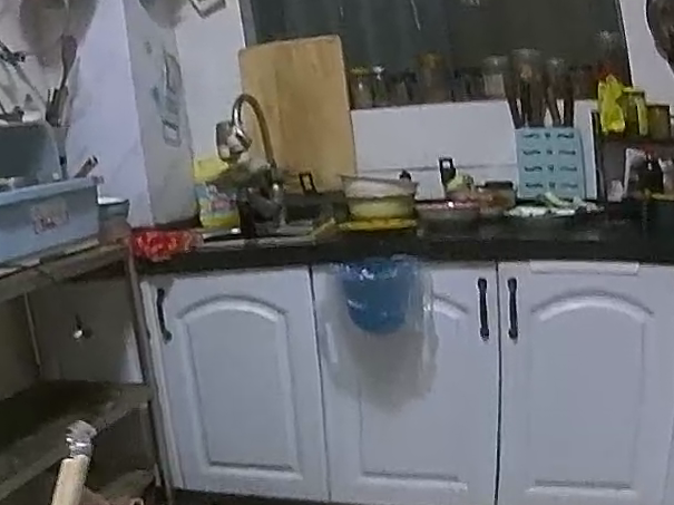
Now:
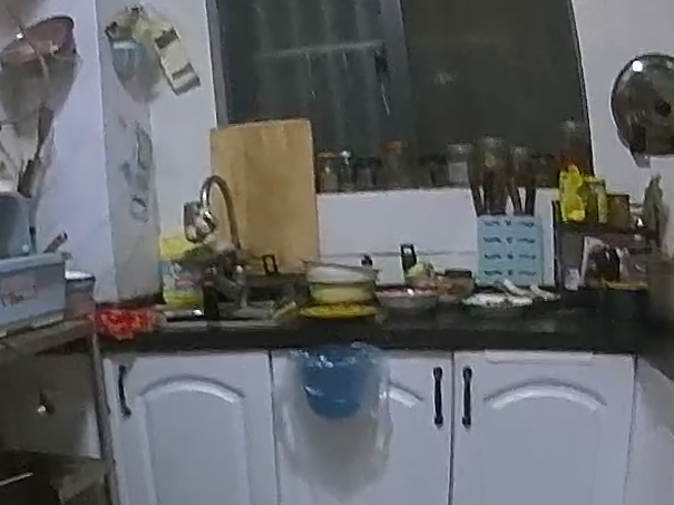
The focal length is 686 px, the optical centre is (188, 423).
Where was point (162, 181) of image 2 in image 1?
[192, 103]
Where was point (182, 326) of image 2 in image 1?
[219, 245]
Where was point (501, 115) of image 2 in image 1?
[535, 27]
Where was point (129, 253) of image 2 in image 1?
[164, 176]
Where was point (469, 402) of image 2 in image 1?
[515, 314]
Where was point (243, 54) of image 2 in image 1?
out of view
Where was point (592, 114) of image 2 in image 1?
[627, 25]
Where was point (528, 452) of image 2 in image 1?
[577, 365]
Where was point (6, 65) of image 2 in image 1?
out of view
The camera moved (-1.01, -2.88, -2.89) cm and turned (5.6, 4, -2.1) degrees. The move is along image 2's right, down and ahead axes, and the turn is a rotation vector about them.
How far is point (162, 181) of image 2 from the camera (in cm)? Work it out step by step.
Same point in image 1: (192, 103)
Lens distortion: too large to triangulate
Depth ≈ 210.2 cm
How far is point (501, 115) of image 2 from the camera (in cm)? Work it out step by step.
Same point in image 1: (535, 27)
Lens distortion: too large to triangulate
Depth ≈ 171.9 cm
